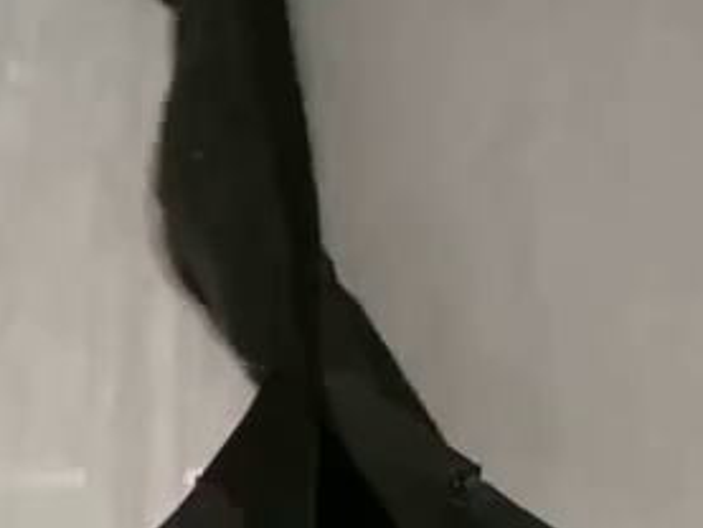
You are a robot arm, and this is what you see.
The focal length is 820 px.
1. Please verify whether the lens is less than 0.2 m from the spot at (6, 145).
No
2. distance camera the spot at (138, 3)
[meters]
0.365 m
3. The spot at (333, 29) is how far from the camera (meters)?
0.361 m
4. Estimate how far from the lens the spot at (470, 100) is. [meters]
0.352 m
